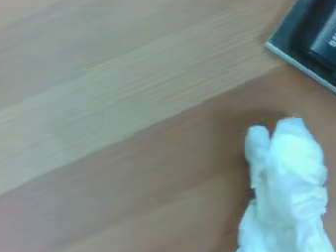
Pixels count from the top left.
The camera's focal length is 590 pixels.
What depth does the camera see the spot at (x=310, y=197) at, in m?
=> 0.296
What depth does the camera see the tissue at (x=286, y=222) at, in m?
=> 0.299
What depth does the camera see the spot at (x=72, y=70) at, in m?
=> 0.334
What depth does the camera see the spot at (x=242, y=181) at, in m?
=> 0.338
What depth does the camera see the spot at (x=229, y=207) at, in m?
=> 0.338
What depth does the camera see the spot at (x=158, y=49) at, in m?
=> 0.337
